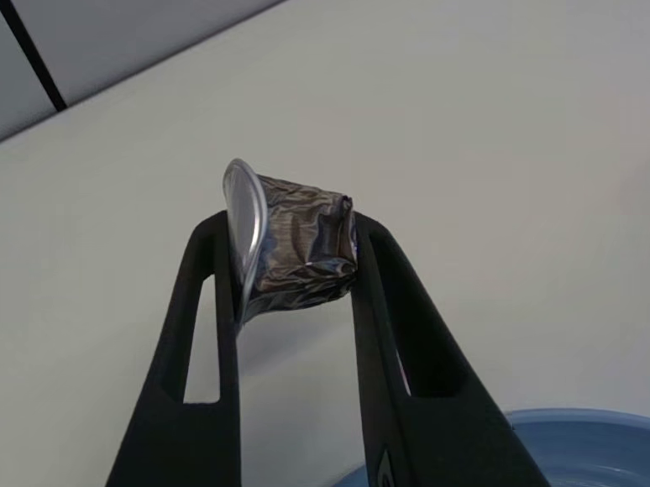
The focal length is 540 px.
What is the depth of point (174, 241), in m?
0.181
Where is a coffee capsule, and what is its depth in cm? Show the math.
Position in the image: (298, 250)
Opposite edges: (230, 242), (353, 225)
Apparent span = √((353 - 230)² + (242 - 225)²) = 124 px
True span ≈ 2.5 cm
Distance = focal length · true span / apparent span = 540 · 2.5 / 124 = 10.9 cm
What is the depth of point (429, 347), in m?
0.089
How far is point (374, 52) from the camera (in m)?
0.209
